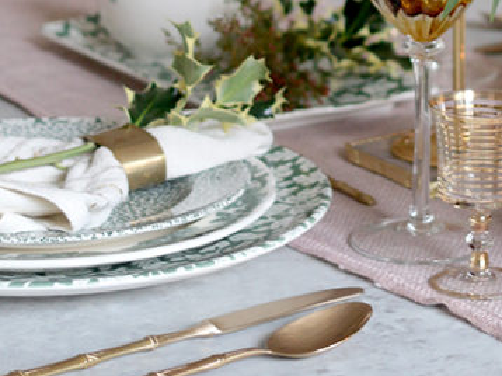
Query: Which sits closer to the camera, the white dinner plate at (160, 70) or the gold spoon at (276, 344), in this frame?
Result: The gold spoon.
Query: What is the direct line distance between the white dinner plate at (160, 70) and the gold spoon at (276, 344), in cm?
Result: approx 43.1 centimetres
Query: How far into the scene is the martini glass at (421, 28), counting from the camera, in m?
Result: It's roughly 1.364 metres from the lens.
